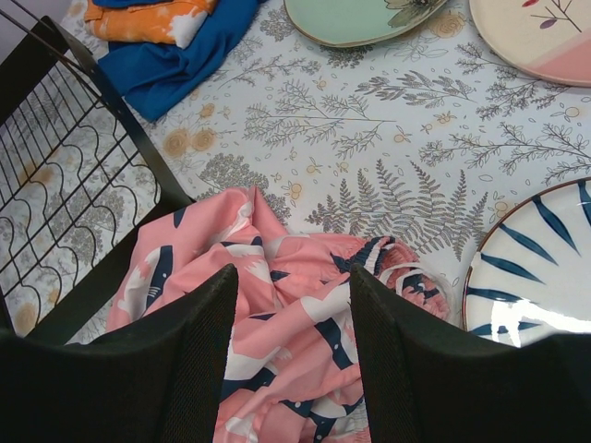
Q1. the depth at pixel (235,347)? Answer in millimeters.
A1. Around 231mm.

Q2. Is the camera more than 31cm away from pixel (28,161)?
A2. Yes.

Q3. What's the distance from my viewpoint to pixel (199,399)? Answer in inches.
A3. Close to 3.6in.

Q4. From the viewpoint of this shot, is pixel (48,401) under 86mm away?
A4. Yes.

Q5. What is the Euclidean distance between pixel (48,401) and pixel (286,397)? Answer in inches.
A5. ~9.0in

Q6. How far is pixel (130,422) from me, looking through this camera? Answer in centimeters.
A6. 6.0cm or so.

